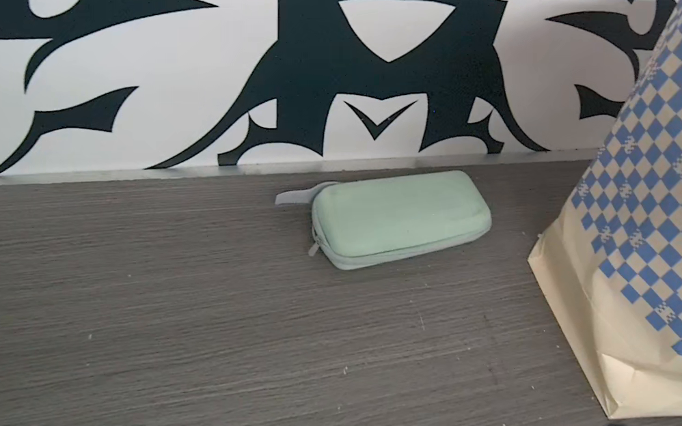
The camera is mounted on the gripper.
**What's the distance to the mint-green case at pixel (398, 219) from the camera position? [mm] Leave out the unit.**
436

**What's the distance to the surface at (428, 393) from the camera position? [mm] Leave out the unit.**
378

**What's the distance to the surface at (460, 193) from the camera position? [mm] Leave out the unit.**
460

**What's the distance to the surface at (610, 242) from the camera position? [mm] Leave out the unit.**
353

